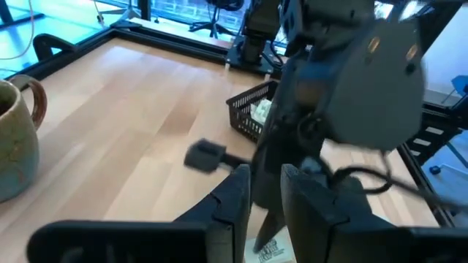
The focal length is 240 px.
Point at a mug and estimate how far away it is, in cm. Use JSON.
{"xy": [20, 123], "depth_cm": 22.5}
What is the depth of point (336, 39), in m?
0.17
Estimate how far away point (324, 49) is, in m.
0.17
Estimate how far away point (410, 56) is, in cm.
13.7
